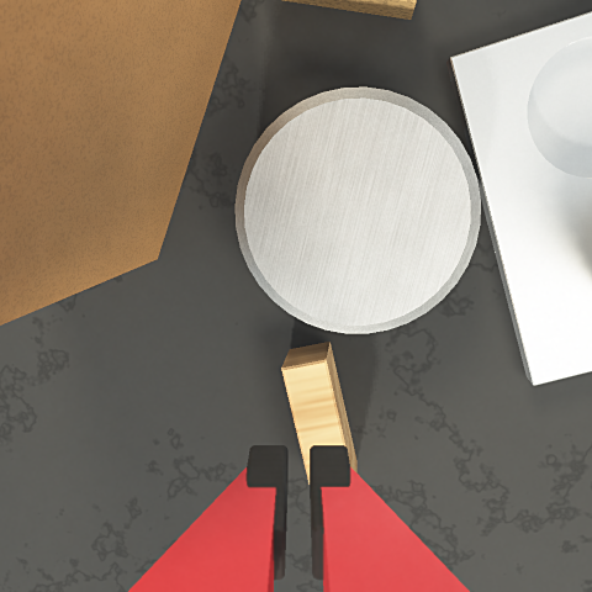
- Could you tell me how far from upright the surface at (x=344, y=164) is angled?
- 90 deg
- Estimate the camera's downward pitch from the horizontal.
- 78 deg
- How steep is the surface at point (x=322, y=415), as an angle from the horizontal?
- 0 deg
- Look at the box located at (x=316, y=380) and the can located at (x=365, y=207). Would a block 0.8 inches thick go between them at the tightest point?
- no
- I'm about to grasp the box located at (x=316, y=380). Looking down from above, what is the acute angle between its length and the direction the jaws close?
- 77 deg
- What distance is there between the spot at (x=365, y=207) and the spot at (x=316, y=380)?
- 2.6 inches
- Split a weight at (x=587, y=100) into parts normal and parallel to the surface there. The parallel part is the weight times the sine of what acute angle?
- 0 deg
